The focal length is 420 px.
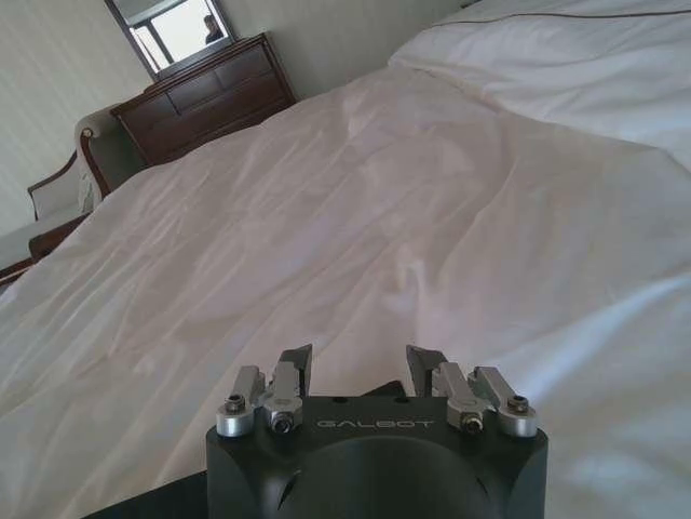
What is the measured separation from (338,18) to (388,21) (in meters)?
0.368

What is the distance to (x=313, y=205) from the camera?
2.083ft

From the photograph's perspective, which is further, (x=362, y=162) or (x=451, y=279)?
(x=362, y=162)

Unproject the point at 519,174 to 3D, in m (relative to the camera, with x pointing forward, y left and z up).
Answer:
(0.467, -0.198, 0.098)

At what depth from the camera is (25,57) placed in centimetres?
300.0

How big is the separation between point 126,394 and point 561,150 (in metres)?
0.550

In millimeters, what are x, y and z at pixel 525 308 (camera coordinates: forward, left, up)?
(315, -138, -34)

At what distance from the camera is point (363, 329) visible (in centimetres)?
38.4

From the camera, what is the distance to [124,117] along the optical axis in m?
2.831

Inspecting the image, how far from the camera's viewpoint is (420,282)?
39.2cm

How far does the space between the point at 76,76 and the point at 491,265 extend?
369.1 cm

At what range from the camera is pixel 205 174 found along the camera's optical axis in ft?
3.525

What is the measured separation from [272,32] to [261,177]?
2680 mm

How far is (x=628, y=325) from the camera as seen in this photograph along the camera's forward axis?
274 mm

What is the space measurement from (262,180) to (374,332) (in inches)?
22.50

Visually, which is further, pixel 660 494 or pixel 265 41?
pixel 265 41

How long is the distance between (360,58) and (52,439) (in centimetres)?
331.9

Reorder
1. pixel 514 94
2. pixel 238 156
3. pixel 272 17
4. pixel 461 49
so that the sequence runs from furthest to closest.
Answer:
pixel 272 17 → pixel 238 156 → pixel 461 49 → pixel 514 94

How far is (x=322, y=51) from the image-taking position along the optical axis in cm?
316.8

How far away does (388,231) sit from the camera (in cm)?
50.7

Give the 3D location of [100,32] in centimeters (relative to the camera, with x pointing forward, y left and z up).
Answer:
(296.6, 169.5, 162.7)

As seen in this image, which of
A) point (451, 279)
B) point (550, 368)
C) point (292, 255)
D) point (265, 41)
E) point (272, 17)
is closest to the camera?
point (550, 368)
